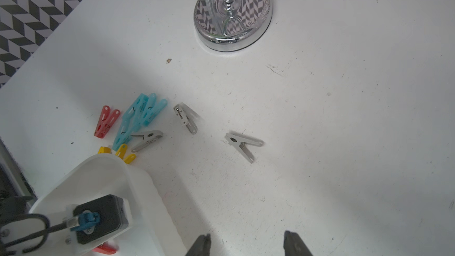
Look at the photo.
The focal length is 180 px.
The forward offset of the red clothespin located at (107, 120) from the gripper's fingertips along the tool axis is 22.6 cm.
Straight-line range from the fingertips to the grey clothespin located at (237, 141): 17.3 cm.
Lining my fingers up with the red clothespin located at (107, 120) takes a sideways move of 22.6 cm to the left.
